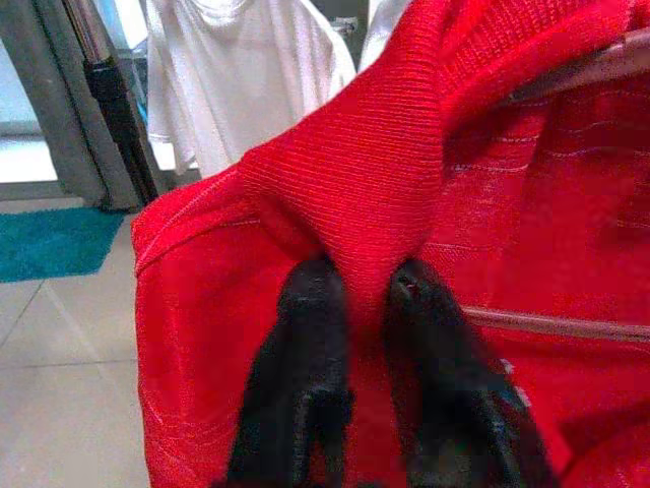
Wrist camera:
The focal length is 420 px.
[request] Going by depth from the camera, is point (551, 325) the nearer one relative to point (480, 401)? True or false?
[reply] False.
[request] Depth estimate for point (582, 119), please. (in cm)
[reply] Approximately 9.4 cm.
[request] What is the distance between the camera and point (282, 229) (cm)?
[reply] Approximately 9.5 cm.
[request] Estimate how far from the lens point (326, 283) is. (in cm)
[reply] Approximately 7.7 cm.
